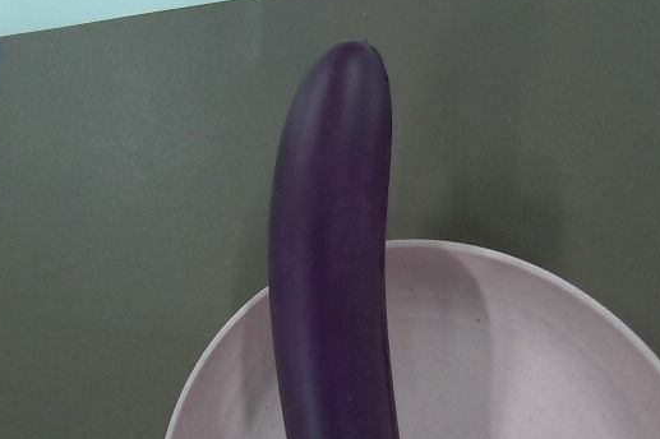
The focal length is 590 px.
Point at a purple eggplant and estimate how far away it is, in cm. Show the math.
Pixel: (331, 181)
Edge pixels: (269, 292), (383, 287)
Apparent span = √((383 − 269)² + (292 − 287)²) = 114 px
Physical span ≈ 3.8 cm
Distance from the camera = focal length × physical span / apparent span = 590 × 3.8 / 114 = 19.7 cm
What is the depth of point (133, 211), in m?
0.30
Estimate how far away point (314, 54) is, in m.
0.29
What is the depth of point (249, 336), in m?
0.24
